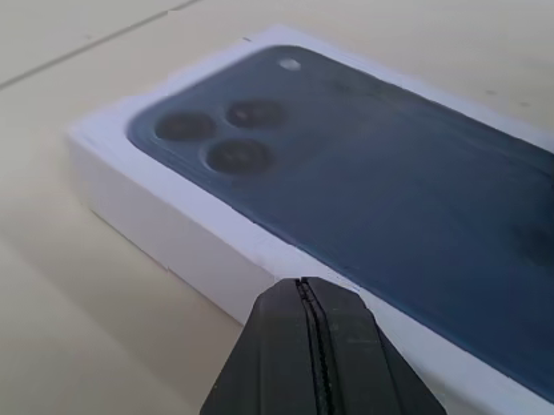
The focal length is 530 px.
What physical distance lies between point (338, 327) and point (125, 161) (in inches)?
2.80

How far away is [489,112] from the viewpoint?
0.152 m

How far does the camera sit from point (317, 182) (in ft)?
0.410

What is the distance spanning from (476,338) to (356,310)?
3.0cm

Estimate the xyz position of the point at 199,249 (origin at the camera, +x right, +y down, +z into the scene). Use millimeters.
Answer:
(-17, 9, 114)

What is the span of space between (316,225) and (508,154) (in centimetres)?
5.9

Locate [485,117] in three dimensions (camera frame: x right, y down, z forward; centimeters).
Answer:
(5.7, -2.5, 15.0)

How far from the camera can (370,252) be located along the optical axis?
10.8 cm

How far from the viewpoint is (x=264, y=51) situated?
16.8cm

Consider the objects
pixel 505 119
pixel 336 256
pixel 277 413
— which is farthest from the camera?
pixel 505 119

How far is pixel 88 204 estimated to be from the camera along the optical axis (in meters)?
0.141

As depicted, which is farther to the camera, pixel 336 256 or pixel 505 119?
pixel 505 119

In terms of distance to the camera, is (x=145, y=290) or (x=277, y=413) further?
(x=145, y=290)

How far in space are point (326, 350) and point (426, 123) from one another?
91 millimetres

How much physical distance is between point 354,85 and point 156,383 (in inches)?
3.82

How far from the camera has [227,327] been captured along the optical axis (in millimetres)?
117

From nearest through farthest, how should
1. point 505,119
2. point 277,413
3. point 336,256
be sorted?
point 277,413
point 336,256
point 505,119

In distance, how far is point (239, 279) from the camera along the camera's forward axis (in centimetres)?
10.8

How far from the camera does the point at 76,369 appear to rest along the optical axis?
0.109 metres

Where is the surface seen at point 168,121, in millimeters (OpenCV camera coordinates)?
(-28, -22, 136)

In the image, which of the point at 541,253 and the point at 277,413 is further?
the point at 541,253

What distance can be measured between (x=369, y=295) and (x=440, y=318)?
0.013 metres

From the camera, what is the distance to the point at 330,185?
0.124 m
